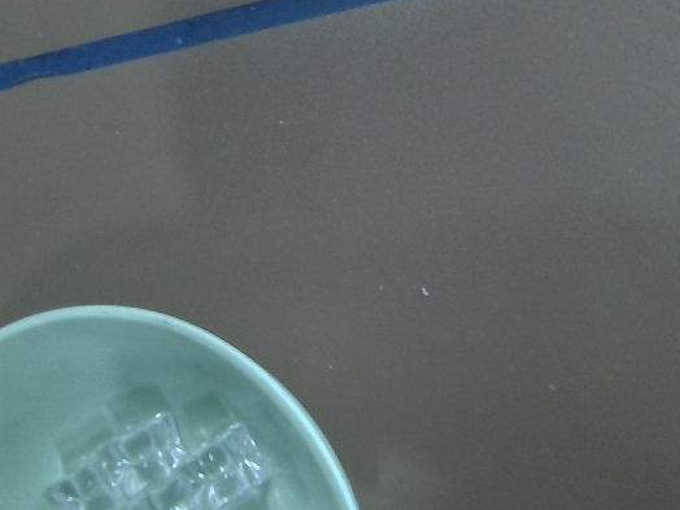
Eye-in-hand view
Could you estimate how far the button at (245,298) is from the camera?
I'd need a view that shows the button, and this one doesn't.
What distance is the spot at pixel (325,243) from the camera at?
Roughly 19.8 cm.
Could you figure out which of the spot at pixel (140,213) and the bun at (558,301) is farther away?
I'd need a view that shows the bun, and this one doesn't.
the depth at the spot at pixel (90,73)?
20.8 cm, roughly.
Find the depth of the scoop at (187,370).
This image doesn't seem to have a scoop in it.
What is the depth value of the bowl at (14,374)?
The depth is 17.7 cm.
